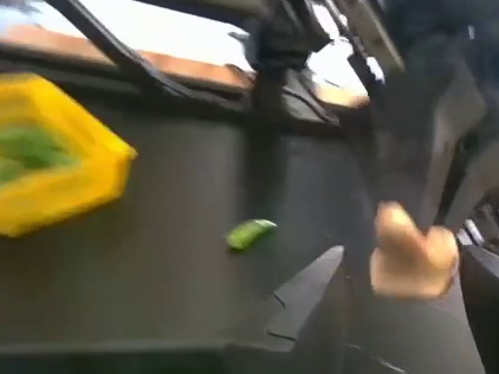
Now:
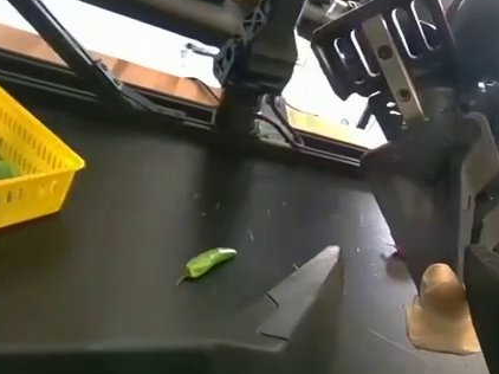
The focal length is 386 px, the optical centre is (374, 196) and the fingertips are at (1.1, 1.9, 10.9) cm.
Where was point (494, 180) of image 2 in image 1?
[479, 125]
